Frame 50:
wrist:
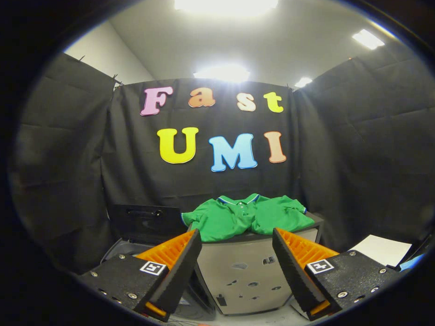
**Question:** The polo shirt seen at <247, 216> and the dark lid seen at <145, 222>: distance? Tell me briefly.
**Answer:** 499 mm

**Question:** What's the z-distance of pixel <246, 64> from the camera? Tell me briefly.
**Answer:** It's about 2293 mm away.

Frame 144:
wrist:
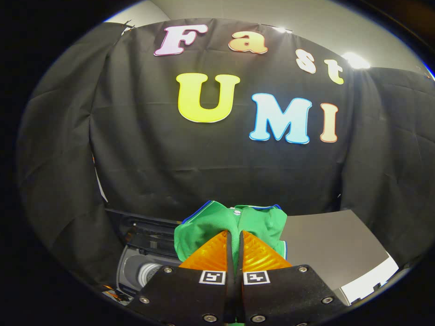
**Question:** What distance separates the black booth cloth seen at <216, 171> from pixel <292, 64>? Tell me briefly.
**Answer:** Around 873 mm, point to point.

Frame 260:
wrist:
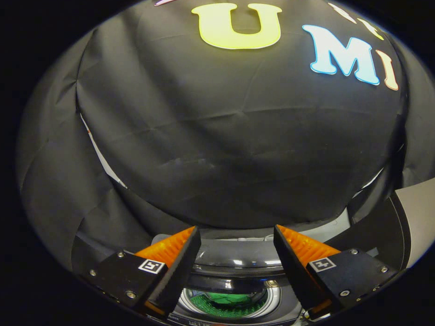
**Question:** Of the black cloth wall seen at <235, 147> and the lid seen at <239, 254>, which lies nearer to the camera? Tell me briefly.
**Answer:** That's the lid.

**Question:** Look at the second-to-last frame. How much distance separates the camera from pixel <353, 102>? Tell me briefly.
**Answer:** Maybe 700 mm.

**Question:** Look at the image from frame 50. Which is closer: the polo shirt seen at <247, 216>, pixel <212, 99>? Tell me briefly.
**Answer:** The polo shirt seen at <247, 216> is closer.

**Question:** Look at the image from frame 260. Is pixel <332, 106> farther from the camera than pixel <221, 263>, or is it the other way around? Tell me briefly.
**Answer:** Farther: pixel <332, 106>

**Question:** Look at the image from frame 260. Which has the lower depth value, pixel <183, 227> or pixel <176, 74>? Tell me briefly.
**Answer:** Pixel <176, 74> is closest.

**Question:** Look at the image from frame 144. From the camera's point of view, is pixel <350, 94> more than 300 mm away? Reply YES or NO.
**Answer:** YES

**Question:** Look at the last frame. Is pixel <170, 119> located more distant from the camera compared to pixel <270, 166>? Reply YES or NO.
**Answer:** NO

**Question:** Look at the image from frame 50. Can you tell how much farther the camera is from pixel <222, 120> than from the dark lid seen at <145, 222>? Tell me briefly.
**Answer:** Approximately 607 mm.

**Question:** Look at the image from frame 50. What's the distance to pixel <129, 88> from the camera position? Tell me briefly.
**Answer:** Roughly 1063 mm.

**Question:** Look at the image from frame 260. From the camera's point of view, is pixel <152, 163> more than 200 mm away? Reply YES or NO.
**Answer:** YES

